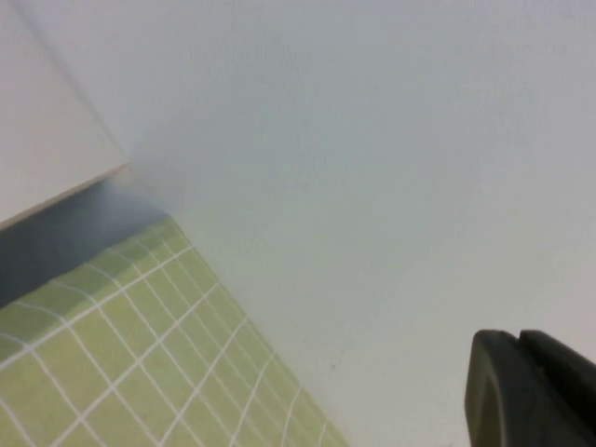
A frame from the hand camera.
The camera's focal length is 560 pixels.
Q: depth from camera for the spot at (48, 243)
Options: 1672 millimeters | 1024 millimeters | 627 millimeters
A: 627 millimeters
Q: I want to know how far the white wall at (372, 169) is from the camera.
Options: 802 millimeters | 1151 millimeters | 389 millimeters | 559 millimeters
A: 559 millimeters
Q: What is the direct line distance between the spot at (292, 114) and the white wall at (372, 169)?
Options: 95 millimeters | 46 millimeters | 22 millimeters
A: 95 millimeters
